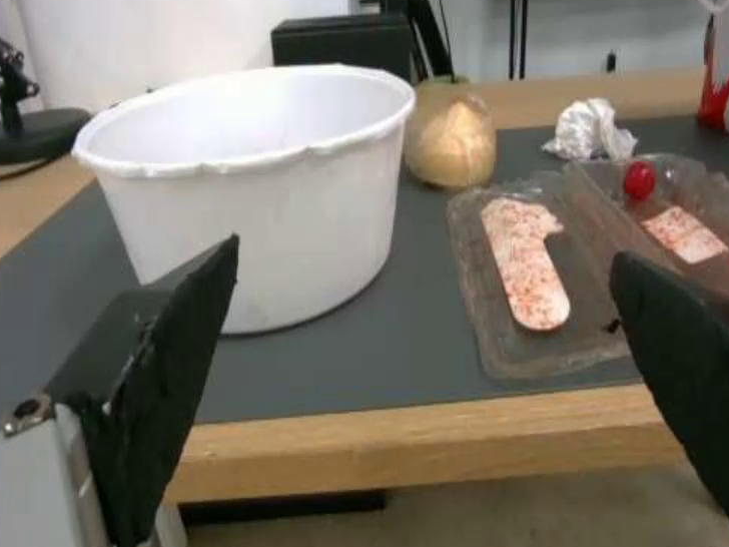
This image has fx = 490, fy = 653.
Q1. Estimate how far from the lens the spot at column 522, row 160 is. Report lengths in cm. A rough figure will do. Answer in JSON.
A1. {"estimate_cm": 53}

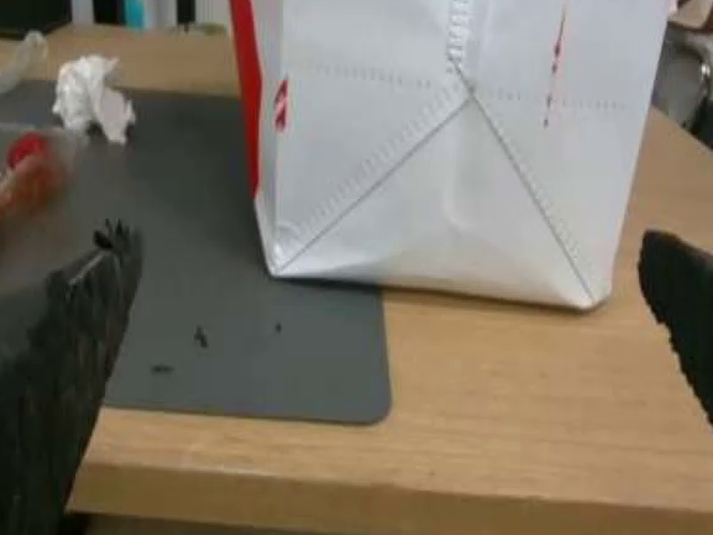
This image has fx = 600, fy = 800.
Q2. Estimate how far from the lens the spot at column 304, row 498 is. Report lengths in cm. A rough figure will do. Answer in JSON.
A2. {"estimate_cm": 25}

